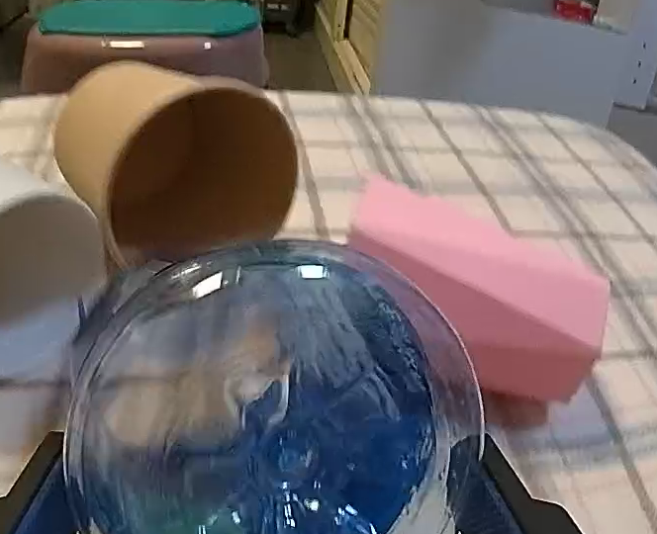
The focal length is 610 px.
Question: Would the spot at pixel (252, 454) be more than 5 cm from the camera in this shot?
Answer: yep

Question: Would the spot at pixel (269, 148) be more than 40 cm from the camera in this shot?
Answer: nope

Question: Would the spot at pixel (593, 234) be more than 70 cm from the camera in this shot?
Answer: nope

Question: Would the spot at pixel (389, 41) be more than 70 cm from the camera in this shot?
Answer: yep

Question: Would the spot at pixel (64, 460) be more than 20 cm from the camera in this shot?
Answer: nope

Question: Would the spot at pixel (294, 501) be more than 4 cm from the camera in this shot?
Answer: yep

